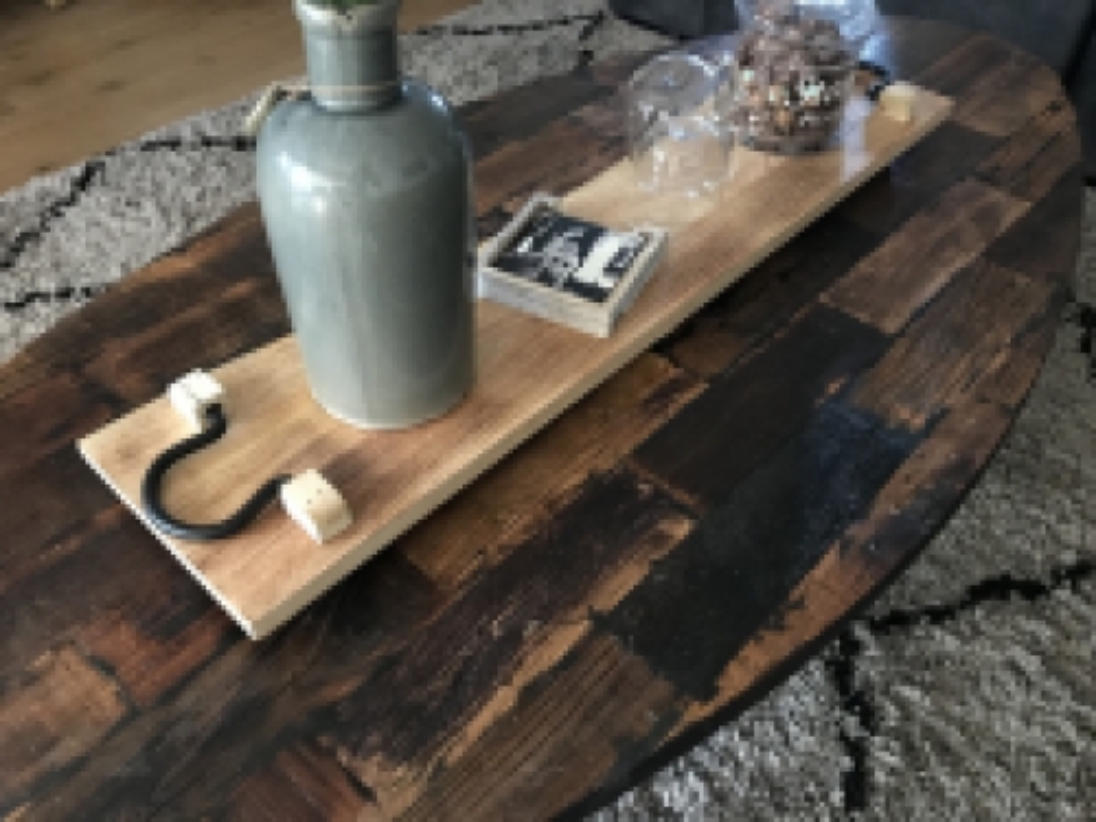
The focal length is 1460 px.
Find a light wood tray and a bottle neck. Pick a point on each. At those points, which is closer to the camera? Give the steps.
Light wood tray: pixel (500, 386), depth ≈ 97.3 cm
Bottle neck: pixel (354, 69), depth ≈ 81.2 cm
Depths: 81.2 < 97.3
Closer: bottle neck
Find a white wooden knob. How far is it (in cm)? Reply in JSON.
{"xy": [316, 505], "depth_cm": 86.7}
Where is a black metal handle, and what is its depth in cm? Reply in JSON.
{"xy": [176, 457], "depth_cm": 91.2}
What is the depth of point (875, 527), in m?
0.906
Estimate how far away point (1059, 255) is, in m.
1.122
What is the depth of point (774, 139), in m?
1.201
